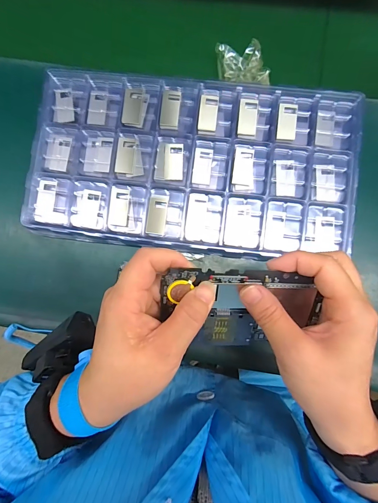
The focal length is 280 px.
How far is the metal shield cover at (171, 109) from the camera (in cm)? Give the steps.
Endpoints: (172, 89), (167, 129)
True span: about 5.0 cm
Apparent span = sqrt((172 - 167)^2 + (129 - 89)^2) = 40 px
Depth = focal length * true span / apparent span = 280 * 5.0 / 40 = 35.0 cm
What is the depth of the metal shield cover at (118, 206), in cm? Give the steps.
Endpoints: (121, 188), (117, 227)
True span: about 4.7 cm
Apparent span = sqrt((121 - 117)^2 + (227 - 188)^2) = 39 px
Depth = focal length * true span / apparent span = 280 * 4.7 / 39 = 33.7 cm
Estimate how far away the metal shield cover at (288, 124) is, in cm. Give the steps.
Endpoints: (288, 103), (285, 140)
True span: about 4.5 cm
Apparent span = sqrt((288 - 285)^2 + (140 - 103)^2) = 37 px
Depth = focal length * true span / apparent span = 280 * 4.5 / 37 = 34.1 cm
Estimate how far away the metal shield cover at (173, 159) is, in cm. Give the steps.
Endpoints: (174, 143), (173, 180)
True span: about 4.5 cm
Apparent span = sqrt((174 - 173)^2 + (180 - 143)^2) = 37 px
Depth = focal length * true span / apparent span = 280 * 4.5 / 37 = 34.1 cm
